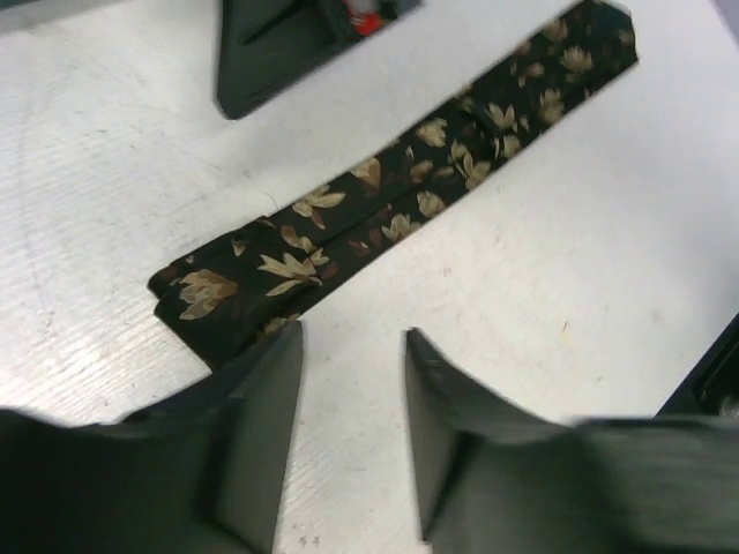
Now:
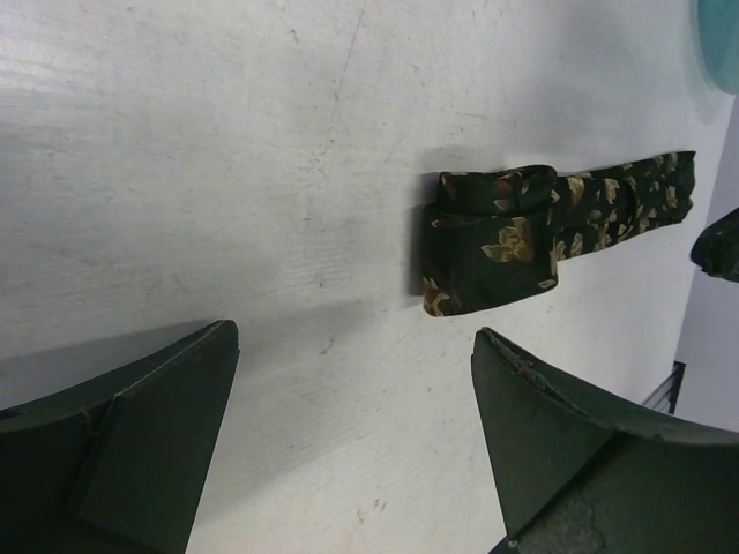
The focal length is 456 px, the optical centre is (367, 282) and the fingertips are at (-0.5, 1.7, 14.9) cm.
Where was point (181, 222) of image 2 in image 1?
out of view
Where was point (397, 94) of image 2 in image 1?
[92, 247]
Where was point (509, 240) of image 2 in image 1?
[199, 294]
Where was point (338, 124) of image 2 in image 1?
[50, 299]
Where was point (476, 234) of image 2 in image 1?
[168, 313]
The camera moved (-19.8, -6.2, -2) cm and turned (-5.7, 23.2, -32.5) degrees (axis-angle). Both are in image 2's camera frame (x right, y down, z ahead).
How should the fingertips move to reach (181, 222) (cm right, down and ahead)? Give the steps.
In image 1: out of view, so can't triangulate
Depth by eye ≈ 13.4 cm
Right of the camera = (x - centre x) · depth / focal length = (181 - 367) · 13.4 / 456 = -5.5 cm
Down from the camera = (y - centre y) · depth / focal length = (222 - 282) · 13.4 / 456 = -1.8 cm
From the fingertips = (right, down, depth) - fingertips = (-5.5, -1.8, 13.4) - (-0.5, 1.7, 14.9) = (-5.0, -3.5, -1.5) cm
Would closing now pinch that exact spot? no
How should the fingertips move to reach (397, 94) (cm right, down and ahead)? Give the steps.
In image 1: (92, 247)
Lens distortion: small
With the camera's turn undone = (92, 247) rotated by (5.7, -23.2, 32.5) degrees = (-149, -101)
Shift in x = -149 - 397 = -546 px
Pixels from centre = -149 - 367 = -516 px
Depth = (focal length · move right - pixels from centre · move ahead) / shift = (456 · (-19.8) - (-516) · (-2)) / (-546) = (-9028.8 - 1032) / (-546) = -10060.8 / (-546) = 18.4 cm
Right of the camera = (x - centre x) · depth / focal length = (397 - 367) · 18.4 / 456 = 1.2 cm
Down from the camera = (y - centre y) · depth / focal length = (94 - 282) · 18.4 / 456 = -7.6 cm
From the fingertips = (right, down, depth) - fingertips = (1.2, -7.6, 18.4) - (-0.5, 1.7, 14.9) = (1.7, -9.3, 3.5) cm
Would closing now pinch that exact spot? no
